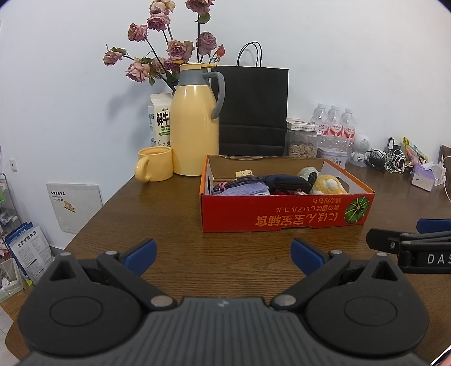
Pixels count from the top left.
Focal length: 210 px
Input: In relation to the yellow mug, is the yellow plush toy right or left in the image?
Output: right
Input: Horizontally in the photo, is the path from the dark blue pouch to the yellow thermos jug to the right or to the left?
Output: left
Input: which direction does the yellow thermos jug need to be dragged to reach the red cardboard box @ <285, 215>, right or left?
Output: right
